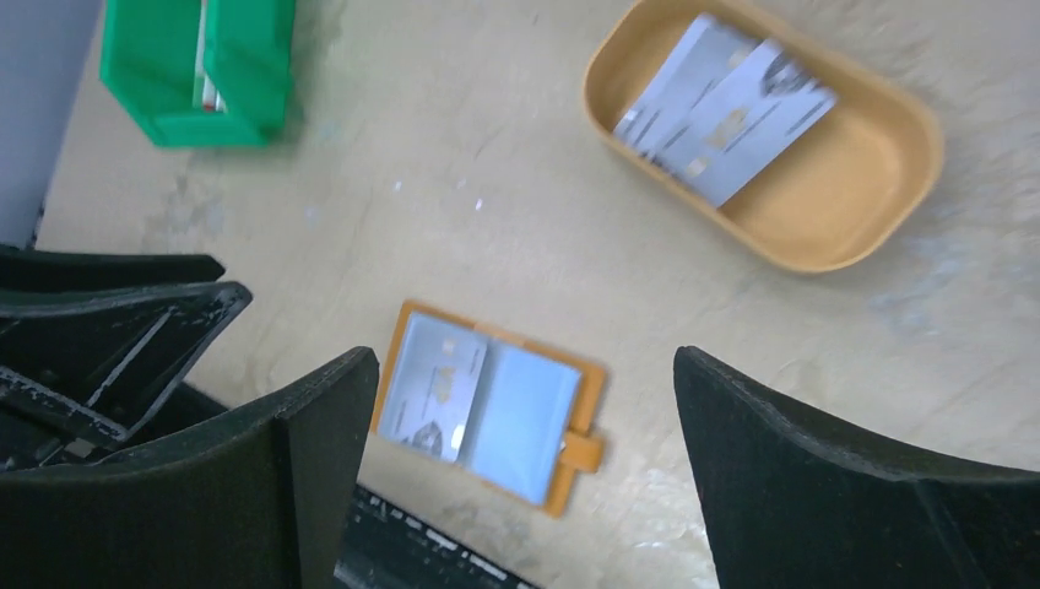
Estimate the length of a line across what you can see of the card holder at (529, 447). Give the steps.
Real size: about 10.0 cm
Opposite edges: (469, 471), (519, 335)
Size in pixels = sqrt((519 - 469)^2 + (471 - 335)^2) = 145 px
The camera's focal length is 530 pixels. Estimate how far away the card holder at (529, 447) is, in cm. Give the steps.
Depth = focal length * real size / size in pixels = 530 * 10.0 / 145 = 36.6 cm
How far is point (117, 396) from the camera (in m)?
0.227
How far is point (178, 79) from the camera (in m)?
0.457
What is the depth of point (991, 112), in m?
0.284
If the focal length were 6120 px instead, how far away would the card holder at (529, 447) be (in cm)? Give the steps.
Depth = focal length * real size / size in pixels = 6120 * 10.0 / 145 = 422.1 cm
